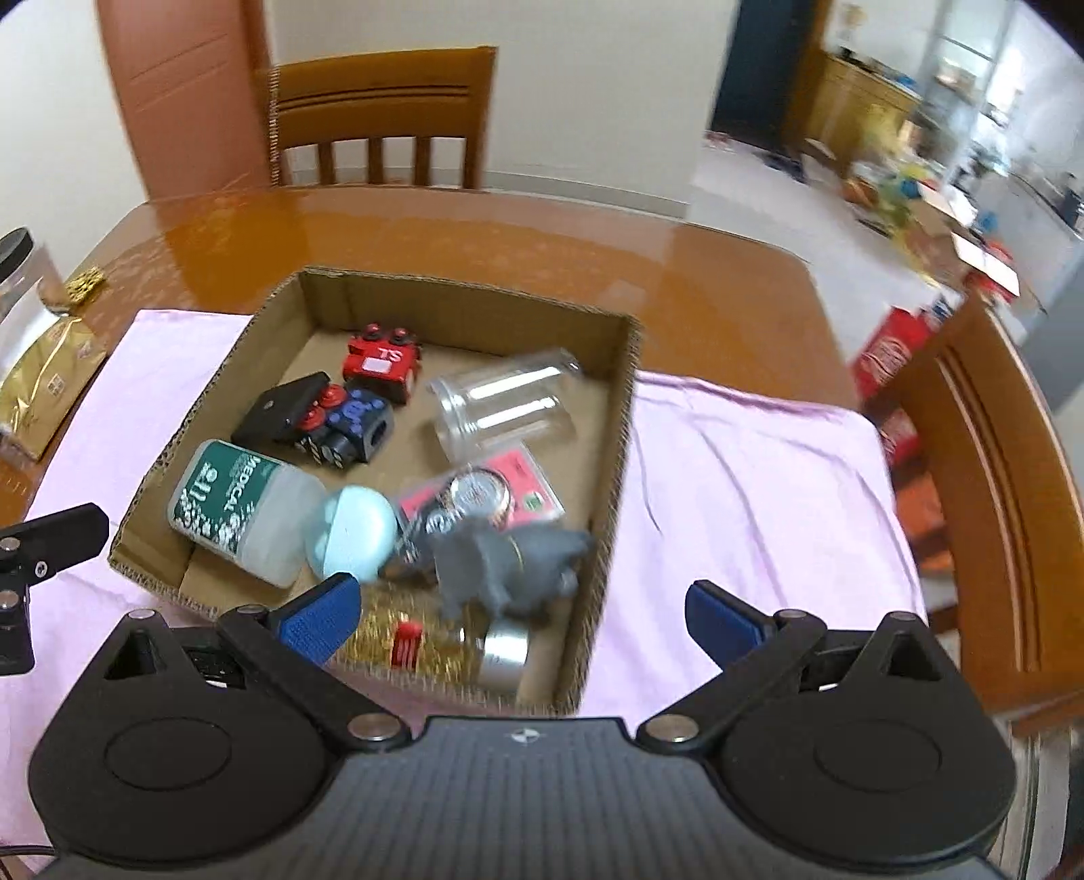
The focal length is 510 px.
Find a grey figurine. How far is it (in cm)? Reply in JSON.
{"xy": [513, 569], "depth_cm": 21.1}
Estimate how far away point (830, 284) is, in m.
1.795
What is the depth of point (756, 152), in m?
2.560
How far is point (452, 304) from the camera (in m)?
0.333
